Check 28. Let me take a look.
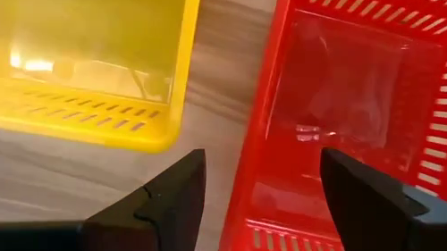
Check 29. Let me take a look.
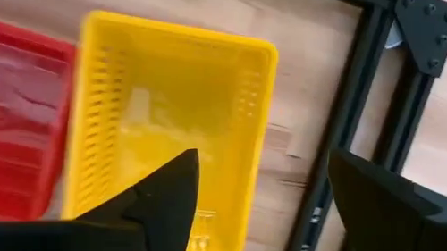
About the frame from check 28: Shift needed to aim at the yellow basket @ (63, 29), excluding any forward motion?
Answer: left: 11.3 cm / up: 4.1 cm
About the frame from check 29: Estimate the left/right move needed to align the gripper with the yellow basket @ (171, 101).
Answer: left: 6.5 cm
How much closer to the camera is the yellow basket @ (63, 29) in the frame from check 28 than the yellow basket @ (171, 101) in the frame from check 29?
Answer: 6.8 cm
